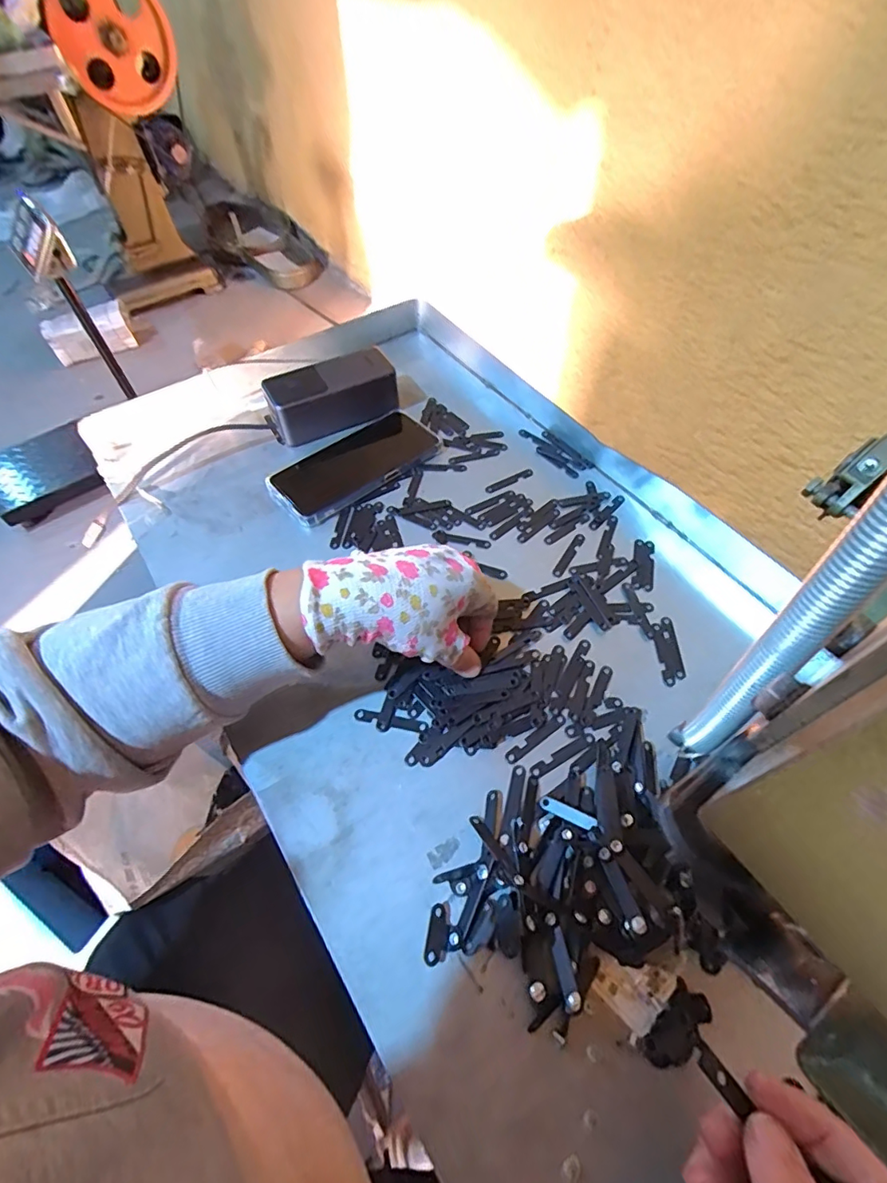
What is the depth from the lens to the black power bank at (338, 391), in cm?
54.1
